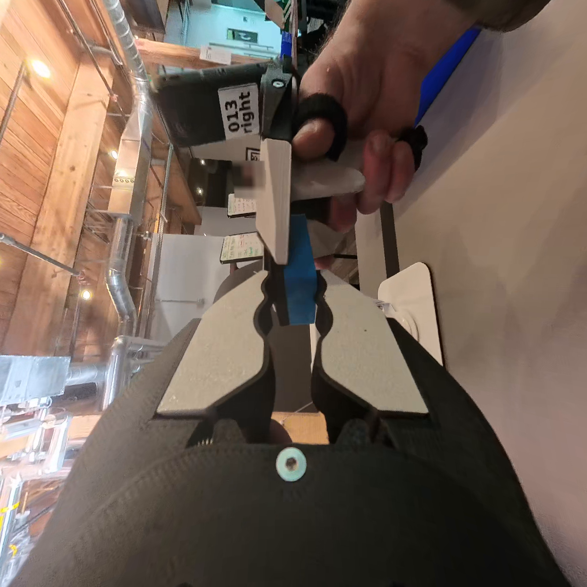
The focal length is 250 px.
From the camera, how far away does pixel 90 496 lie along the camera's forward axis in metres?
0.048

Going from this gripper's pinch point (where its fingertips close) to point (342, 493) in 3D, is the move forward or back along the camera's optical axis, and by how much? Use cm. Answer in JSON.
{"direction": "back", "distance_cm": 9.8}

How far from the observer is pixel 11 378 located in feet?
5.338

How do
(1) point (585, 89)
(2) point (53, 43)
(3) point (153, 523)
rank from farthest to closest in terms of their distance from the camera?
(2) point (53, 43) → (1) point (585, 89) → (3) point (153, 523)

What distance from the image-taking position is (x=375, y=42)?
154 mm

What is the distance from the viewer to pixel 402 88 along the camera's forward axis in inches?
6.67

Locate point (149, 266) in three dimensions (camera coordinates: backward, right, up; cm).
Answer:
(-444.8, -260.3, 49.4)

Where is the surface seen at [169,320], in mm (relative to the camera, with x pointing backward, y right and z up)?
(-4444, -2232, -483)

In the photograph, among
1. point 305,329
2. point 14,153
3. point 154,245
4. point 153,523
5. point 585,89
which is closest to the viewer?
point 153,523

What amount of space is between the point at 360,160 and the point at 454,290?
252mm

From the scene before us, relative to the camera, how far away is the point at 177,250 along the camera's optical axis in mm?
4766

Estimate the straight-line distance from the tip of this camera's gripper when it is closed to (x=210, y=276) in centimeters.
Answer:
485.2

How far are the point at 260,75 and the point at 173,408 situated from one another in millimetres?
225

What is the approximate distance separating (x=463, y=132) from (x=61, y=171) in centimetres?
409.4

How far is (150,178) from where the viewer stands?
492.0cm

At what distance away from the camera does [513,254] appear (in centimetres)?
25.3

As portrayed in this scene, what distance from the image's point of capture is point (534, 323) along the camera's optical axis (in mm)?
232

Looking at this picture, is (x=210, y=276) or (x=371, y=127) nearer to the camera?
(x=371, y=127)

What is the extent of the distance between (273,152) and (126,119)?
4935 mm

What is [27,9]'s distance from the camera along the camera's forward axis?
100.63 inches

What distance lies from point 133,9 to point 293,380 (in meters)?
5.254

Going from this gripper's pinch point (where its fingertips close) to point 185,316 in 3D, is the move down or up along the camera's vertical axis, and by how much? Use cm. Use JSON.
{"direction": "down", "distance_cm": 43.2}

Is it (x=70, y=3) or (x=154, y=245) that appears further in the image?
(x=154, y=245)

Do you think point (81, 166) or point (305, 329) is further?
point (81, 166)

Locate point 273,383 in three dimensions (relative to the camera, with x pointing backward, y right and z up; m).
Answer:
(-0.085, -0.007, -0.031)

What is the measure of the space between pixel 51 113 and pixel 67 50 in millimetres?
961

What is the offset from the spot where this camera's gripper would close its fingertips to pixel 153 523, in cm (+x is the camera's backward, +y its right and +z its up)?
(10.1, -2.4, -4.9)
